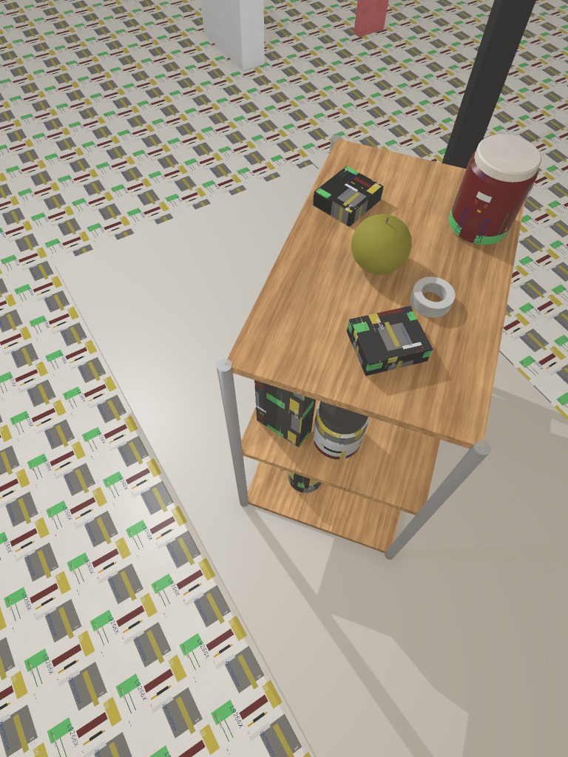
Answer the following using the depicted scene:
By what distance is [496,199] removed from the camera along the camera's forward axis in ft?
2.199

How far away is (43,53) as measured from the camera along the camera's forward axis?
10.629 ft

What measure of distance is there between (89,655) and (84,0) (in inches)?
161.16

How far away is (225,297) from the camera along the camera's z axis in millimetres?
1375

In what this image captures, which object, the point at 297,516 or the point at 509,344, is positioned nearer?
the point at 297,516

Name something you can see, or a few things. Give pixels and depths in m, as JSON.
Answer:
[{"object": "box", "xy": [347, 196], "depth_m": 0.753}]

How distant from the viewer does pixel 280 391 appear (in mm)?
744

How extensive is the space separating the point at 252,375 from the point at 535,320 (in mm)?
1970

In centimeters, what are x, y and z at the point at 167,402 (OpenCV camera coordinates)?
(-27.1, 5.6, 121.0)

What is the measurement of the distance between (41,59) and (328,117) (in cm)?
183.2

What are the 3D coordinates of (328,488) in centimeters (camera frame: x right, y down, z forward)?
(9.5, 23.2, 109.8)

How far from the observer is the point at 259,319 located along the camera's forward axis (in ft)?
2.189

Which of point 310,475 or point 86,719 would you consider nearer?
point 310,475

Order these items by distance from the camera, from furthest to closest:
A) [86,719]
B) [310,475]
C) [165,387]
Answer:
[86,719]
[165,387]
[310,475]

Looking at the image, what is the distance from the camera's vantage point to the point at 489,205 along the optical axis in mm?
681

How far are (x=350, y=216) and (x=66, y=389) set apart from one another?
1.603m

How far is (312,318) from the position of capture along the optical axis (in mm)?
670

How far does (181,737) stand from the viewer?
144.7 centimetres
